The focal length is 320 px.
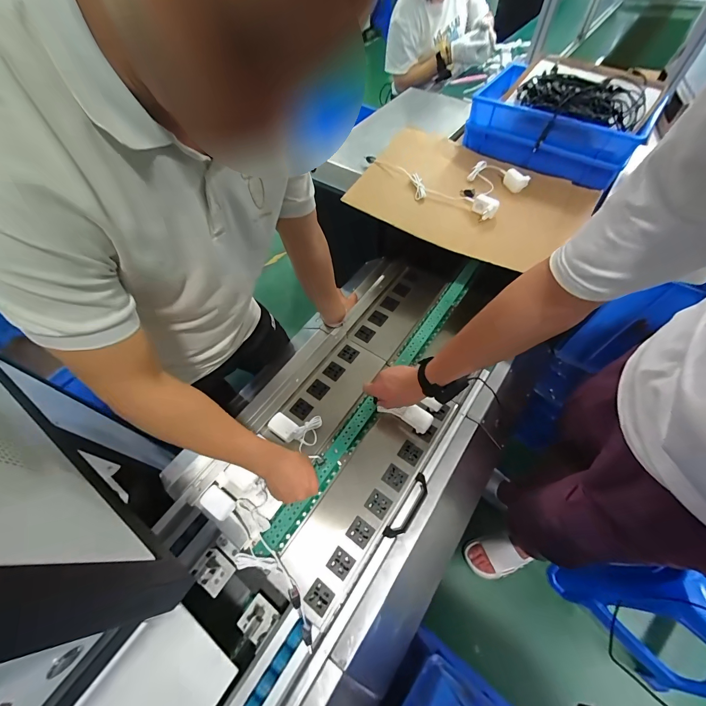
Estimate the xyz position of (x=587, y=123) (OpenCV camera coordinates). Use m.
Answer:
(0.576, -0.564, 0.793)

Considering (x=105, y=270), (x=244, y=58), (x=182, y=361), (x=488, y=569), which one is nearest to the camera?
(x=244, y=58)

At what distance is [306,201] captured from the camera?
0.555 meters

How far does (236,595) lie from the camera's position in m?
0.774

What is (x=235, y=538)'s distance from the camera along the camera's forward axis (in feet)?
1.984

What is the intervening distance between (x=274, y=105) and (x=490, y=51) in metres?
1.547

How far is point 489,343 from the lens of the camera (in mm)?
473

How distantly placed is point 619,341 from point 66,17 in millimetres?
1007

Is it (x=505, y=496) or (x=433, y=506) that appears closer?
(x=433, y=506)

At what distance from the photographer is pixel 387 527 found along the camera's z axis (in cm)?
61.3

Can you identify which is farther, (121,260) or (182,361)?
(182,361)

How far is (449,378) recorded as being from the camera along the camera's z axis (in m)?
0.556

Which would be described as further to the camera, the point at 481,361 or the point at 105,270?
the point at 481,361

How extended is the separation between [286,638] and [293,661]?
37 millimetres

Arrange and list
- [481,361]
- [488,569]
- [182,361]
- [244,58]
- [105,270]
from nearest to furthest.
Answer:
[244,58] → [105,270] → [481,361] → [182,361] → [488,569]

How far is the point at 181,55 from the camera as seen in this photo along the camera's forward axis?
26.2 cm

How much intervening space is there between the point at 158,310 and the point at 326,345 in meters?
0.393

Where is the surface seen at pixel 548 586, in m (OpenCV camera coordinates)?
(0.664, 0.794, 1.098)

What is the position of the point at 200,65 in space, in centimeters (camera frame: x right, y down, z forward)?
(-13.2, -24.8, 27.9)

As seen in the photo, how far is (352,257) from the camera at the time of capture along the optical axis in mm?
1034

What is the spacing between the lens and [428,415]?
0.676 meters

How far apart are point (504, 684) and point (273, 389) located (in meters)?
1.048

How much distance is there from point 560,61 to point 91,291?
4.169 ft
